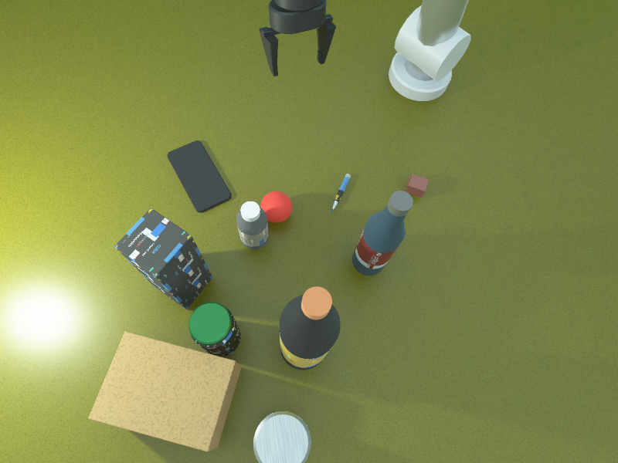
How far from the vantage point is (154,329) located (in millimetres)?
692

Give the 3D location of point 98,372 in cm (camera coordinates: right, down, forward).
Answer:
(-32.9, 22.0, 66.1)

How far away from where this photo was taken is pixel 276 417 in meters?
0.550

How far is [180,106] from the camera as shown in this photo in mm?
872

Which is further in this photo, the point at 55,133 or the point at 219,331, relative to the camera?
the point at 55,133

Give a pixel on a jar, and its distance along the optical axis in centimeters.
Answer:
(215,329), 57.5 centimeters

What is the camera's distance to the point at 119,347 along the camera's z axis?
0.590 m

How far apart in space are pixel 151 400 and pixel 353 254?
1.280ft

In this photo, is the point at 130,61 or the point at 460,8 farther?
the point at 130,61

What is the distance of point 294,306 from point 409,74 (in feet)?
2.045

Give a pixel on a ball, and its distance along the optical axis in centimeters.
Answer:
(276, 206), 73.3 centimeters

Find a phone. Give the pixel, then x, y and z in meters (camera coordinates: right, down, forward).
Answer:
[198,176], at (-0.208, -0.105, 0.800)

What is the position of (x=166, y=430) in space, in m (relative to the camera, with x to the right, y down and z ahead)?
(-0.186, 0.261, 0.552)

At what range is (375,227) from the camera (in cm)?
61.0

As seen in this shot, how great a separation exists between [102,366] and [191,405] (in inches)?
7.70

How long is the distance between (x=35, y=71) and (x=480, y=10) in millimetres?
1030

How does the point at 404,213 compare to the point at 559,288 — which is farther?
the point at 559,288

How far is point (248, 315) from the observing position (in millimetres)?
710

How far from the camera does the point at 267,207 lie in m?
0.736

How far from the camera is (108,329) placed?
2.254ft

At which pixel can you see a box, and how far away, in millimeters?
(166,258), 545 millimeters
